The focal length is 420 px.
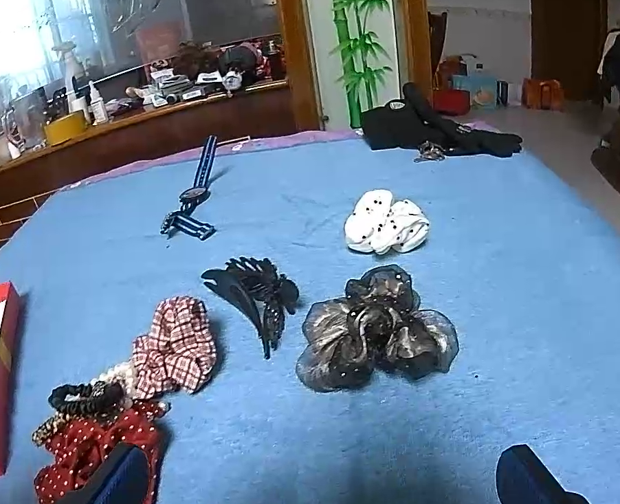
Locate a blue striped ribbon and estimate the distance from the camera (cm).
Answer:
(192,193), 57.8 cm

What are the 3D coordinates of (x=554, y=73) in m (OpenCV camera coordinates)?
(2.500, -2.006, 3.640)

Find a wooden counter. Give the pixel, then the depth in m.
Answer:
(124, 124), 0.859 m

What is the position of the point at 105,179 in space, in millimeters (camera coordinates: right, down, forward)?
(-399, -155, 758)

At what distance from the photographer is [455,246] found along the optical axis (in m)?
0.400

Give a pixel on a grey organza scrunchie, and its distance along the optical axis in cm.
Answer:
[374,331], 25.6 cm

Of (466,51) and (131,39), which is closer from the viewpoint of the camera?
(131,39)

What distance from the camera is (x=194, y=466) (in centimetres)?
23.3

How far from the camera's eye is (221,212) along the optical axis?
534mm

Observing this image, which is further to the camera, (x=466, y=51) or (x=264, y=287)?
(x=466, y=51)

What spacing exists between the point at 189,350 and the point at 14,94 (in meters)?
1.258

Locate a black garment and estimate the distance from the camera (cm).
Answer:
(434, 128), 63.7 cm

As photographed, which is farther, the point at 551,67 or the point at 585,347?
the point at 551,67

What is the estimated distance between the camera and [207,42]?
0.926 metres

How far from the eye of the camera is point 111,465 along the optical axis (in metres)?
0.082

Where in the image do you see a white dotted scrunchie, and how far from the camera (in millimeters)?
[386,221], 391 millimeters

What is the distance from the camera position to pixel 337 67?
97.0cm

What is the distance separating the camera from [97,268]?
0.468 metres

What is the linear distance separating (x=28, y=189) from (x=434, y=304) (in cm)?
106.9

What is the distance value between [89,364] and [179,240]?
0.201 m

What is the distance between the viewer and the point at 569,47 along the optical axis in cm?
347.2

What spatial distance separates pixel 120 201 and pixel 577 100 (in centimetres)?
471.7
